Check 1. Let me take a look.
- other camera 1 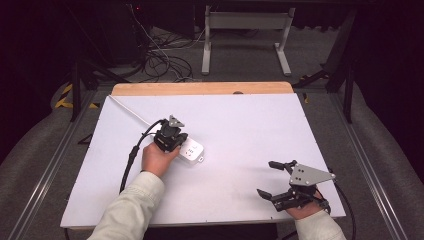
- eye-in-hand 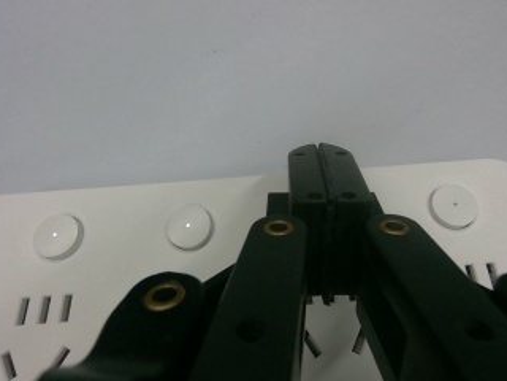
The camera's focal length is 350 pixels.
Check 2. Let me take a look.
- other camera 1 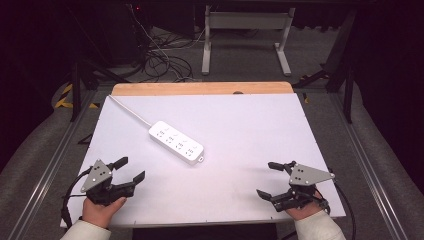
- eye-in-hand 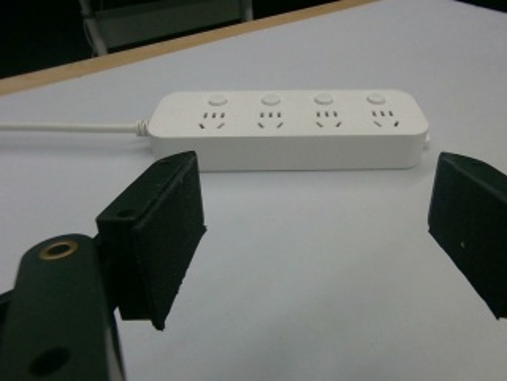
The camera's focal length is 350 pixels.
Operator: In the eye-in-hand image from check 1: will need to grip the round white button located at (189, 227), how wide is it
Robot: In reality, the round white button located at (189, 227) is 1.5 centimeters wide.
